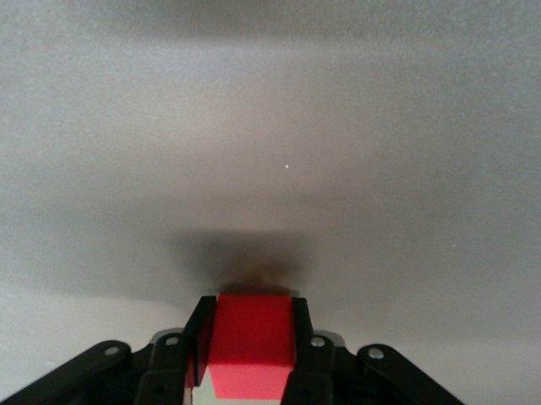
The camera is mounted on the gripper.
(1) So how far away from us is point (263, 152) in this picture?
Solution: About 10.9 centimetres.
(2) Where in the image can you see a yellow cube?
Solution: I can't tell, because I don't see any yellow cube.
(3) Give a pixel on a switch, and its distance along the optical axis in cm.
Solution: I'd need a view that shows the switch, and this one doesn't.
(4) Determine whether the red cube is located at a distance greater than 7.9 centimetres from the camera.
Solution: Yes.
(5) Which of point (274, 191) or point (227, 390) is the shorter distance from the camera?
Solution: Point (274, 191).
